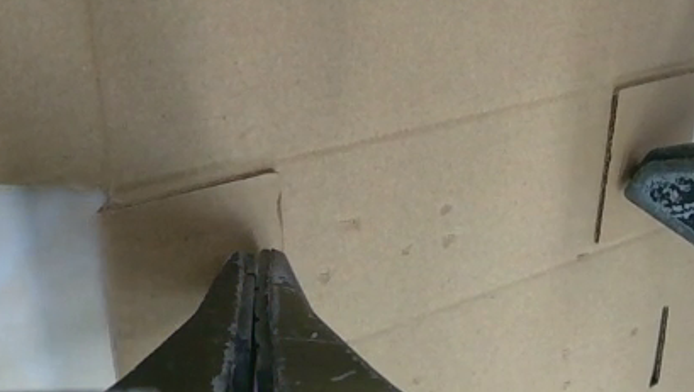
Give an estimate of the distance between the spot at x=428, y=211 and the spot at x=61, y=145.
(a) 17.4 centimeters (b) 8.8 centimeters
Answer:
b
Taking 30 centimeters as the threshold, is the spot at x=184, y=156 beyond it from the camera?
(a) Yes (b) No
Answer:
b
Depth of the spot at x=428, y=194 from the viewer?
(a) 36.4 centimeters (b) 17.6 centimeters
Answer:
b
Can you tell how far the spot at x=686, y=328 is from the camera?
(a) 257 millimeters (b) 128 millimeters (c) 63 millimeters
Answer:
a
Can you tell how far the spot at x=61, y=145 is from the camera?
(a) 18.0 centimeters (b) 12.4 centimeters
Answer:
b
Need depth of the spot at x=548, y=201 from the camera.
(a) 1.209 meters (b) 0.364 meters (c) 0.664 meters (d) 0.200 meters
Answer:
d
